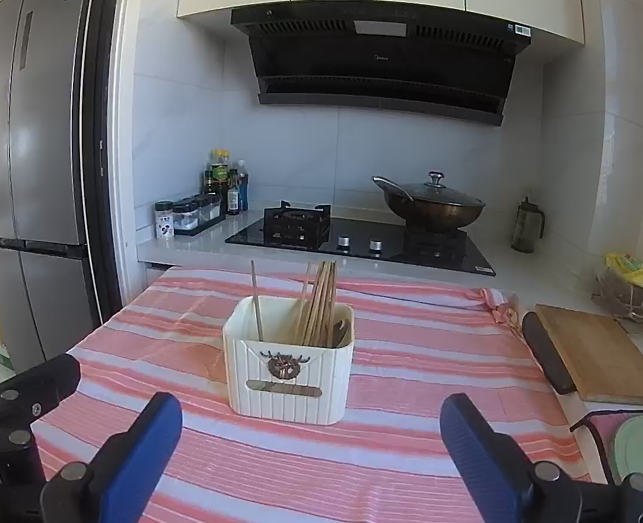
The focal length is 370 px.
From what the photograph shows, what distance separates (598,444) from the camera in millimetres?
316

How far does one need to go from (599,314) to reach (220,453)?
0.859m

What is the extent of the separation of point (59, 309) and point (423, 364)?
120.4 centimetres

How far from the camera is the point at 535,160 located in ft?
3.899

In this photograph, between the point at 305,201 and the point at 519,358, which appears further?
the point at 305,201

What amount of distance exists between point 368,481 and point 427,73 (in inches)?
45.41

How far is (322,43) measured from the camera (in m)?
1.045

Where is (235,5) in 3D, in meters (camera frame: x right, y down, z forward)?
(-0.248, -0.782, 0.884)

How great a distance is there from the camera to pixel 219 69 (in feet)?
4.172

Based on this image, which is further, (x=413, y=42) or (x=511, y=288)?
(x=413, y=42)

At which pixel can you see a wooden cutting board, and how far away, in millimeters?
(599, 350), 497 millimeters

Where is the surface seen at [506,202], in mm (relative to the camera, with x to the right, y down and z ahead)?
(706, -236, 1261)

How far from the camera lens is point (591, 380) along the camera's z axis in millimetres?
420

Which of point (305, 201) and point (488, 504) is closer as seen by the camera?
point (488, 504)

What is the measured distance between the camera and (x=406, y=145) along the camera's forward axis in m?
1.288

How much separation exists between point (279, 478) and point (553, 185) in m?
1.186

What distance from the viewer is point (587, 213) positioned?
804 mm

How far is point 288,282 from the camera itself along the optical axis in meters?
0.847
